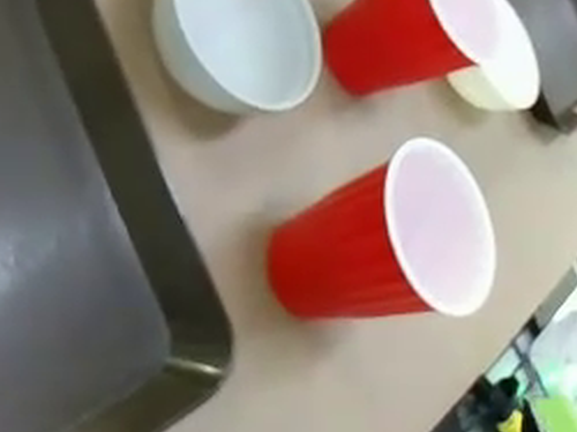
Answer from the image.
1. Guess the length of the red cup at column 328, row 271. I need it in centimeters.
Around 12.5 centimeters, longest side.
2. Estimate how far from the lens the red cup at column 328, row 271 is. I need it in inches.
Roughly 17.6 inches from the viewpoint.
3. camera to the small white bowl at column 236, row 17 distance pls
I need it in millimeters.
Maybe 522 millimeters.
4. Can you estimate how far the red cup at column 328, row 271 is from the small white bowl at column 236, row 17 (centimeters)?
About 17.2 centimeters.
